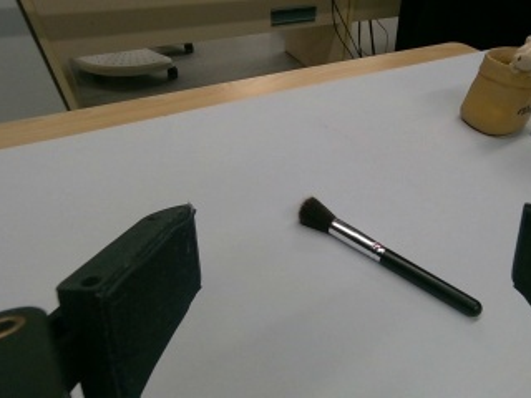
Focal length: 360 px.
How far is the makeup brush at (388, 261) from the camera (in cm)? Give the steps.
Real size ~ 14.5 cm
Opposite edges: (300, 206), (474, 315)
Size in the image = sqrt((474 - 300)**2 + (315 - 206)**2) = 205 px
Depth = focal length * real size / size in the image = 360 * 14.5 / 205 = 25.5 cm
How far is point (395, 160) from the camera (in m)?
0.37
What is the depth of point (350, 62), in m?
0.60
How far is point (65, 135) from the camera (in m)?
0.39
